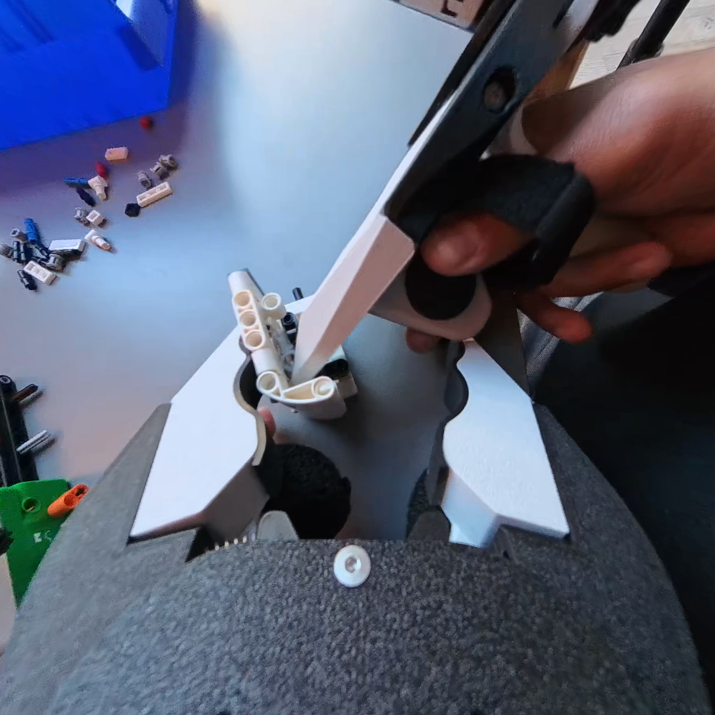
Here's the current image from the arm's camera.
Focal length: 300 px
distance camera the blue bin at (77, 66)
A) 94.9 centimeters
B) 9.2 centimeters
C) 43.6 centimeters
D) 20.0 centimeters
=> D
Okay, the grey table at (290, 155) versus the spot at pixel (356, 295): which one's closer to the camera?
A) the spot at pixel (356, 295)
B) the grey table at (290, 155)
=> A
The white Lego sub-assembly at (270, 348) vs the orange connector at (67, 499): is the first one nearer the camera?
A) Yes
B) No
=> A
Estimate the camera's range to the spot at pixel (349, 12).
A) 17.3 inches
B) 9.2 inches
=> B
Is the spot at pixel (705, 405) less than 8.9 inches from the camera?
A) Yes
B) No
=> A
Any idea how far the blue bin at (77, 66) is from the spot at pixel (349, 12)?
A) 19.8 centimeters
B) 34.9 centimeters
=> A
